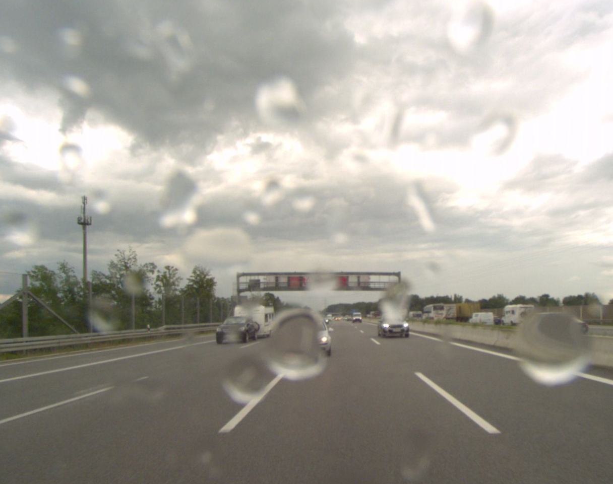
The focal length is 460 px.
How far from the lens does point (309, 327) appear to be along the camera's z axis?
1826cm

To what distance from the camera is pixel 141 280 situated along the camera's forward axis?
72511 mm

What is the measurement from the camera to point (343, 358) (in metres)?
16.5

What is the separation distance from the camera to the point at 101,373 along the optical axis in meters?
14.8

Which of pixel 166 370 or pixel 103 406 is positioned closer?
pixel 103 406

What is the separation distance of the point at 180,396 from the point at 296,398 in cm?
260

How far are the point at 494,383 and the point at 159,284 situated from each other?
78.0 metres

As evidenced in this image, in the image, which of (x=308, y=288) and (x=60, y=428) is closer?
(x=60, y=428)

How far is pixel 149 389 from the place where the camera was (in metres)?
10.9

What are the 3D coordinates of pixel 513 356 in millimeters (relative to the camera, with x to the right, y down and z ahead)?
(7327, 4000, 15197)

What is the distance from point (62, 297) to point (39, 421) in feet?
197

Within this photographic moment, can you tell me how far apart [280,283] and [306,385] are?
62488 millimetres

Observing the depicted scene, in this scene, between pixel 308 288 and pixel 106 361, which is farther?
pixel 308 288

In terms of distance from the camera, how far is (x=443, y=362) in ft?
46.5

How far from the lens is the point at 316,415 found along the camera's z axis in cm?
725

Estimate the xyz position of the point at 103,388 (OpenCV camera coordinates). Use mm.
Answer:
(-5015, 3657, 11344)

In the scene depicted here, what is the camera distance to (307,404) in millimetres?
8226

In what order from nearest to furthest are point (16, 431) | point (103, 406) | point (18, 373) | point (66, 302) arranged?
point (16, 431), point (103, 406), point (18, 373), point (66, 302)

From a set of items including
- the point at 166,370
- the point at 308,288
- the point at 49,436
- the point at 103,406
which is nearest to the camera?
the point at 49,436

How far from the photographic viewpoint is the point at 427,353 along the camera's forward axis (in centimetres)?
1772

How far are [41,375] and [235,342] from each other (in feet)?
54.1

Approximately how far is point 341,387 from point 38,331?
4478 centimetres

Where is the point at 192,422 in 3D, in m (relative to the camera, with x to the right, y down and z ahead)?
(-1.82, 2.90, 7.16)
